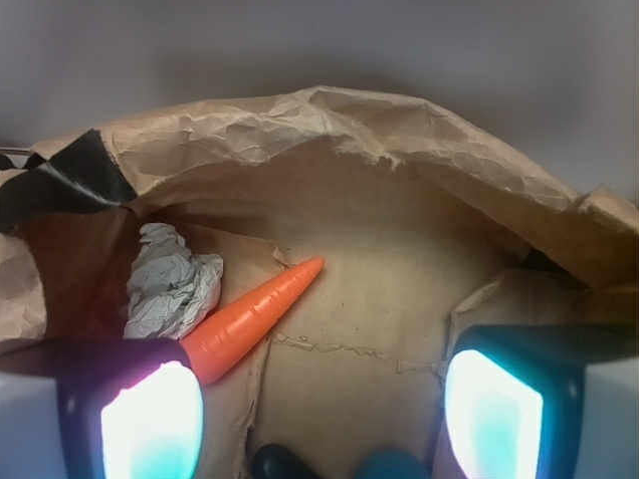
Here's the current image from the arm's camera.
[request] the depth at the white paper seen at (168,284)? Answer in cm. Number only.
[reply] 17.1
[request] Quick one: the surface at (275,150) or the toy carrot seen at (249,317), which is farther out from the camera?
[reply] toy carrot seen at (249,317)
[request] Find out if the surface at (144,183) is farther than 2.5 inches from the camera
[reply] yes
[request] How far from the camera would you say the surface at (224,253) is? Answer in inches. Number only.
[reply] 7.9
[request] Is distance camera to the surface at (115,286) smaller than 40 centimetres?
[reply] yes
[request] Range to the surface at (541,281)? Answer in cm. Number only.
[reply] 18.2
